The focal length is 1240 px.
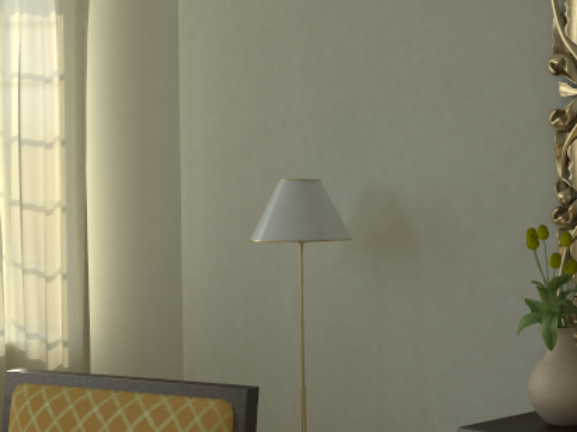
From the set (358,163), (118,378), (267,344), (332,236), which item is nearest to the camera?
(118,378)

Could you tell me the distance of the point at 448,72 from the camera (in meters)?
4.51

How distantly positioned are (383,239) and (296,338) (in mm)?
639

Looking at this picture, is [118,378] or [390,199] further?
[390,199]

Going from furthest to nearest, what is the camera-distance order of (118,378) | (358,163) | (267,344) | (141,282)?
(141,282)
(267,344)
(358,163)
(118,378)

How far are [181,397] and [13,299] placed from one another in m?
3.15

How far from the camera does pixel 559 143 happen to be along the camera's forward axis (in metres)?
4.14

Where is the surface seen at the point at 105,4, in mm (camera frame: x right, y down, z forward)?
(-836, -967, 5646)

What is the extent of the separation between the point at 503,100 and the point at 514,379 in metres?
0.97

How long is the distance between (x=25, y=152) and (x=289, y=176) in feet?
4.04

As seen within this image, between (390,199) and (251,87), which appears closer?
(390,199)

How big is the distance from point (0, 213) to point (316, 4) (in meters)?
1.75

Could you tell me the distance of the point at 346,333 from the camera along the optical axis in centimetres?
491

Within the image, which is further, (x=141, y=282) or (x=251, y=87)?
(x=141, y=282)

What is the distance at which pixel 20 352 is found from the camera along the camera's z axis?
18.3ft

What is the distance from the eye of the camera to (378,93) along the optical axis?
476 cm

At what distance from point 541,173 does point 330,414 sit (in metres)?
1.38

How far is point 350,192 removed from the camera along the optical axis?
4.88m

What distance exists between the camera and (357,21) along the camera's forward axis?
15.9ft

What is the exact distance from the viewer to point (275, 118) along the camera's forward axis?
5.18 meters

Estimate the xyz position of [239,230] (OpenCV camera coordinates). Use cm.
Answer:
(-21, 6, 536)

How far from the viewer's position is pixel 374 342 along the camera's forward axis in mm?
4804

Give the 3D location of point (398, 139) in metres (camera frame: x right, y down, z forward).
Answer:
(0.41, -0.29, 4.70)
